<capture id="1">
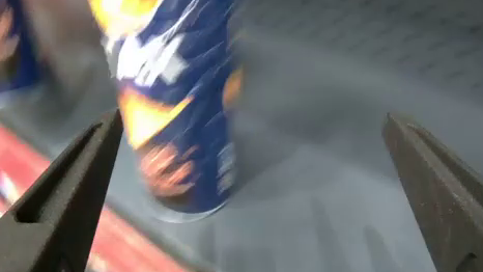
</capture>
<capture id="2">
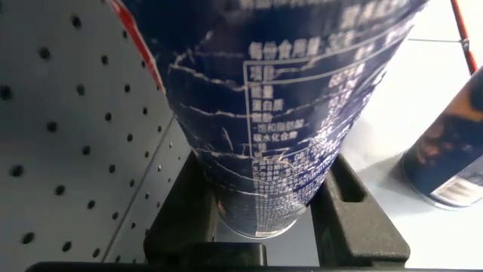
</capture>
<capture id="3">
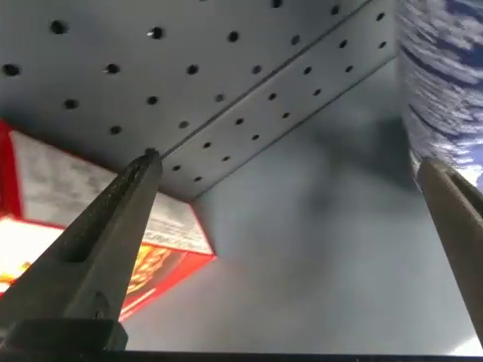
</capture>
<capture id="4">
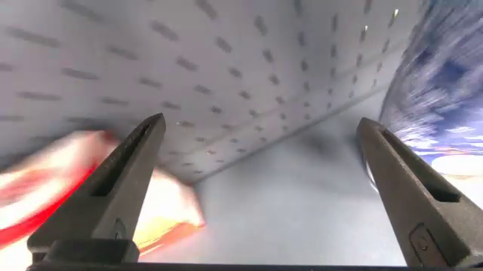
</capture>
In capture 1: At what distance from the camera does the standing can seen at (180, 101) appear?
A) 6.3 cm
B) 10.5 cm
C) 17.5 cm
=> C
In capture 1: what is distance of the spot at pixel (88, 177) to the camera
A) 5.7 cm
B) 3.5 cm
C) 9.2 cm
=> C
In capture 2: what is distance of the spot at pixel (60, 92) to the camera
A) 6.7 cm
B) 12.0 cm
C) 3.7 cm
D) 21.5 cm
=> B
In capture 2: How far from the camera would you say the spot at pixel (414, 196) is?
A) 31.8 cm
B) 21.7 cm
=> B
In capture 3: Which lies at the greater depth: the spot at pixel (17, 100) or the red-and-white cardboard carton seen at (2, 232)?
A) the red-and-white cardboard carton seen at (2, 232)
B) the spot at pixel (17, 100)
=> B
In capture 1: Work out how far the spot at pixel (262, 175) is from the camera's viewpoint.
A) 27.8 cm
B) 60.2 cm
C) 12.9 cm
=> A
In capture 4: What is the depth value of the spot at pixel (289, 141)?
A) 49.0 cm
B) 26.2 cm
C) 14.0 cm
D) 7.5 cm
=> B
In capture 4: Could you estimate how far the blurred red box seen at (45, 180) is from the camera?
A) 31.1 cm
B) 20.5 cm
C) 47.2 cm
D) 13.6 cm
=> D
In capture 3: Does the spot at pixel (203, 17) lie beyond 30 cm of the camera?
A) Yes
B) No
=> B
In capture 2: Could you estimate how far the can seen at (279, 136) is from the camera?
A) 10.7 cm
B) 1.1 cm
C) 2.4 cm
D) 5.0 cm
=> D
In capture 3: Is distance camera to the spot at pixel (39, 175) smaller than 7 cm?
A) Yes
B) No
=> B
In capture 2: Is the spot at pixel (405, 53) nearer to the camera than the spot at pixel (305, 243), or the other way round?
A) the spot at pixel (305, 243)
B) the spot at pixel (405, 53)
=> A
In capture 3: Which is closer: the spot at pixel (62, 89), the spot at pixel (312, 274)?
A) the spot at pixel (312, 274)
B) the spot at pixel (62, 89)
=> B
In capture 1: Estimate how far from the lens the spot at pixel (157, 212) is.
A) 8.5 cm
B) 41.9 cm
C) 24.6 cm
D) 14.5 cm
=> C
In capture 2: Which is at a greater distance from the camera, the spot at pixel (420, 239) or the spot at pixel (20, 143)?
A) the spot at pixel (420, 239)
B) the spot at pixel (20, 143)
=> A
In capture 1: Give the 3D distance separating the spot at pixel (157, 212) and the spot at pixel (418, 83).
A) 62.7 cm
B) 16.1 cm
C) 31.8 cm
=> C
